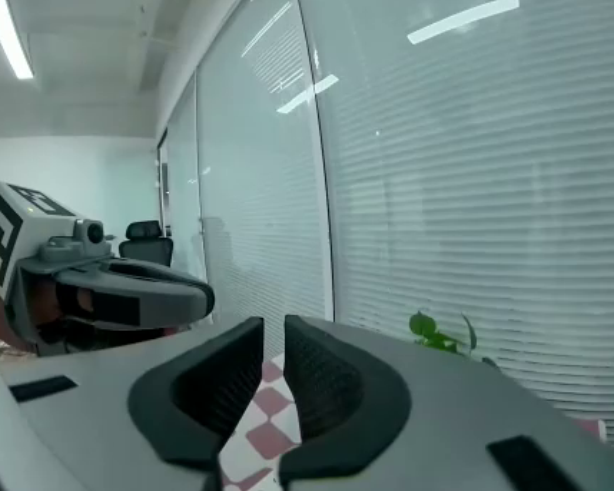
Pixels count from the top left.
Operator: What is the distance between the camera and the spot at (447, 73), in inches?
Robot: roughly 13.1in
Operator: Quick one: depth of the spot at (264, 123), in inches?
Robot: roughly 29.7in
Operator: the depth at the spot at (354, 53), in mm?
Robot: roughly 450mm
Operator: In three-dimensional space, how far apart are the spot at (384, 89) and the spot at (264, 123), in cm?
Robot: roughly 49.6cm
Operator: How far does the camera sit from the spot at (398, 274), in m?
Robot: roughly 0.529m
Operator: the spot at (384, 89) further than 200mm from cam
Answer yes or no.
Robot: yes
